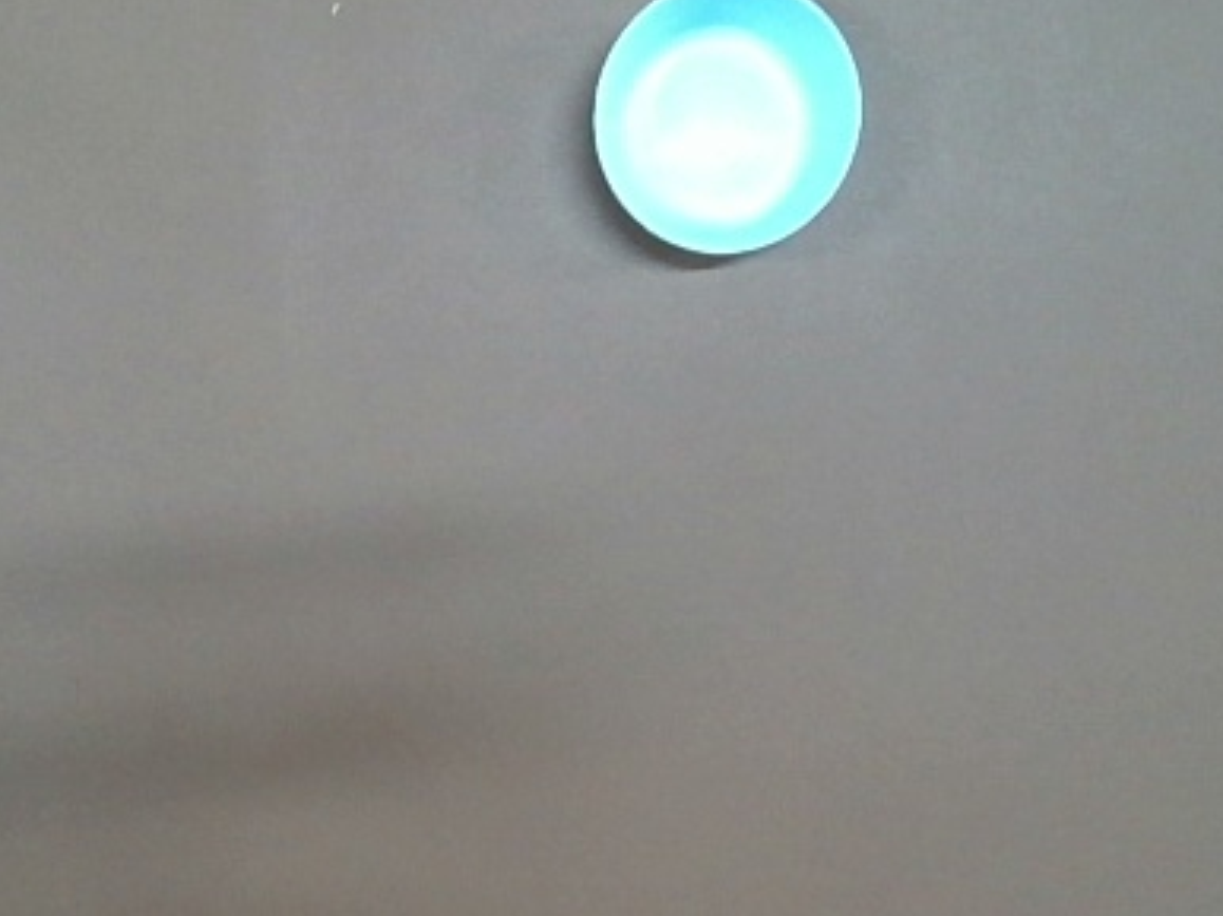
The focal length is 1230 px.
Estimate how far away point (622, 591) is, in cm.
63.5
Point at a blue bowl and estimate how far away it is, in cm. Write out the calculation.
Location: (730, 87)
Edges: (629, 211), (826, 14)
Size in the image = √((826 - 629)² + (211 - 14)²) = 279 px
Physical size ≈ 12.3 cm
Distance = focal length × physical size / size in the image = 1230 × 12.3 / 279 = 54.2 cm
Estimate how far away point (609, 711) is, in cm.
64.9
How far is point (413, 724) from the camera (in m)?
0.656
